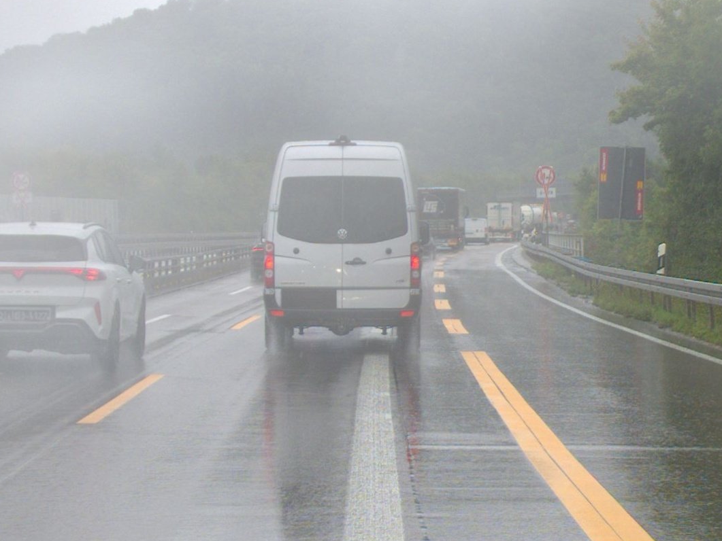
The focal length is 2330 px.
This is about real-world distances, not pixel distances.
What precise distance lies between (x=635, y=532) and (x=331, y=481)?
16.3 meters

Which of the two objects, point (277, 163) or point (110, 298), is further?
point (277, 163)

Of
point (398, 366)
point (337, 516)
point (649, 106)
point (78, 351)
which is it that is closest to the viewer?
point (78, 351)

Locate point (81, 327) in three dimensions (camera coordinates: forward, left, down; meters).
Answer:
(23.34, 2.80, 0.57)

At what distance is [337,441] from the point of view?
28.1 metres

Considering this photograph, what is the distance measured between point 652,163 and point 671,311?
2169 centimetres

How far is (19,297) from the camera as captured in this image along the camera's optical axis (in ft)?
76.4

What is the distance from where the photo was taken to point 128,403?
66.7ft

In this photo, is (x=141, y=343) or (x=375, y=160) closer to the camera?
(x=141, y=343)

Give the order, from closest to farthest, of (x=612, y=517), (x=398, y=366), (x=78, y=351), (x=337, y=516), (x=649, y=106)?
(x=612, y=517), (x=78, y=351), (x=398, y=366), (x=337, y=516), (x=649, y=106)

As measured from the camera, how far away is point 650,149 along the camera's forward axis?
6362 centimetres

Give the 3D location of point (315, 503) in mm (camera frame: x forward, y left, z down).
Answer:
(28084, 552, 2790)

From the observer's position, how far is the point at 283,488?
28170 millimetres

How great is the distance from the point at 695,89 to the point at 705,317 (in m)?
25.6

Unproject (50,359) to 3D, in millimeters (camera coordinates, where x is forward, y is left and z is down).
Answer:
(23699, 3161, 894)

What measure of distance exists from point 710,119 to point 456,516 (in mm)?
35343

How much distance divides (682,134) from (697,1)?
3873mm

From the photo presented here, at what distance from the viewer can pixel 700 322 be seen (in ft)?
121

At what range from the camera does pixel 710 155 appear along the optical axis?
6183 cm

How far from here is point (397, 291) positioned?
28.1 meters

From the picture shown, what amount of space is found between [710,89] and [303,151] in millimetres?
35615

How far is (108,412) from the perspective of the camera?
76.7 feet

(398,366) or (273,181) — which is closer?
(398,366)
